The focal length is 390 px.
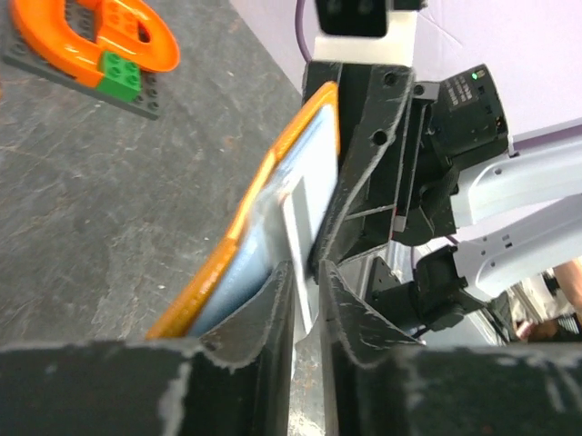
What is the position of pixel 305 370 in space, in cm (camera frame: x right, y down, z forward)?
(1.5, 15.8, 40.6)

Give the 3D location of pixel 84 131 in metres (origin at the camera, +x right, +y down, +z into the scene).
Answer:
(-0.170, -0.072, 0.332)

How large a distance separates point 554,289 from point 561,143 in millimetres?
1310

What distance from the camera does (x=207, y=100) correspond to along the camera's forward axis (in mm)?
476

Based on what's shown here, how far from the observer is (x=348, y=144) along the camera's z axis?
0.209 metres

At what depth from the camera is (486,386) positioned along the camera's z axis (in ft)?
0.101

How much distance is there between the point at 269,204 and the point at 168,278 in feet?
0.761

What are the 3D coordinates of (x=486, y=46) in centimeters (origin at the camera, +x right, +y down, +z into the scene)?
(30.4, -26.6, 59.0)

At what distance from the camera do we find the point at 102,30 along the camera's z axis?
35.8cm

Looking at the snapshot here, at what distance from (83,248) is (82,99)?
13.7 cm

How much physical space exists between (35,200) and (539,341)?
3780 mm

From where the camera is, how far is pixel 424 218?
1.054ft

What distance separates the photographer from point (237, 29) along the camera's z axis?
608 mm

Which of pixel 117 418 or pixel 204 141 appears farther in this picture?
pixel 204 141

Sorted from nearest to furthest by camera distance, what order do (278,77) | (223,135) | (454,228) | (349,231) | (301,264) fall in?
(301,264) < (349,231) < (454,228) < (223,135) < (278,77)

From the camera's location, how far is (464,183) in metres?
0.320

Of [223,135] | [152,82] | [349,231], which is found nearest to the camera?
[349,231]

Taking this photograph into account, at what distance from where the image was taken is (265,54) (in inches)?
25.36

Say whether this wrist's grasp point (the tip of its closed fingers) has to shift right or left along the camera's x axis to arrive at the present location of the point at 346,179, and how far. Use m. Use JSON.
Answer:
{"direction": "right", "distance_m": 0.021}

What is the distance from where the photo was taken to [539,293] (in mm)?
1317

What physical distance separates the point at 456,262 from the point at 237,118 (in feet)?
1.077

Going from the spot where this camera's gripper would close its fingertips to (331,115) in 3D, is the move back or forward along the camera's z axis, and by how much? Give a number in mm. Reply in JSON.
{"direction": "forward", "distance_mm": 24}

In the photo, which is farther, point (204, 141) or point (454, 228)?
point (204, 141)

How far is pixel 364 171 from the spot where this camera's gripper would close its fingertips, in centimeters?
6.6

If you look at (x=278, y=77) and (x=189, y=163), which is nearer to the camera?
(x=189, y=163)

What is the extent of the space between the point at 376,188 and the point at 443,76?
19.89 inches

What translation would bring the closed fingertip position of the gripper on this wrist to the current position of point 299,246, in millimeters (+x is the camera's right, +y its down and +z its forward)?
(-2, -8, 6)
